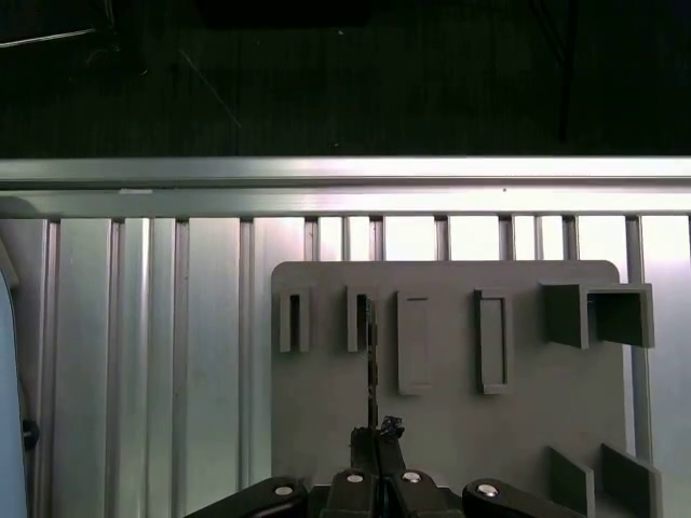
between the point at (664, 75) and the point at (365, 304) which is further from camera point at (664, 75)
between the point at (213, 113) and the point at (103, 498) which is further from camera point at (213, 113)
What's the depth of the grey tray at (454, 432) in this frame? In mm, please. 247
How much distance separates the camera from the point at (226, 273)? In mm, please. 256
